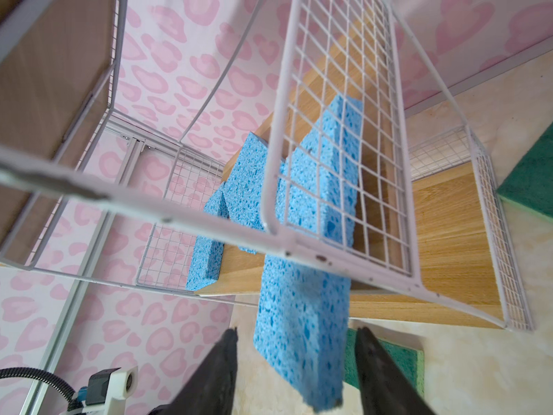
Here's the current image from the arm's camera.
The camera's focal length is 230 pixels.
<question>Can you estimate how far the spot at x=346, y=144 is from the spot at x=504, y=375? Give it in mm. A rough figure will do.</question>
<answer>302mm</answer>
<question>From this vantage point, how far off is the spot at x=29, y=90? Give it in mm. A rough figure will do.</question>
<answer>138mm</answer>
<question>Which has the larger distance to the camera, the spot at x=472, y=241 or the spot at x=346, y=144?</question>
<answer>The spot at x=472, y=241</answer>
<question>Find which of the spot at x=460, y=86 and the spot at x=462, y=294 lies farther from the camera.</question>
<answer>The spot at x=460, y=86</answer>
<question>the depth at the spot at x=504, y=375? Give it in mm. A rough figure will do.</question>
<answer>220mm</answer>
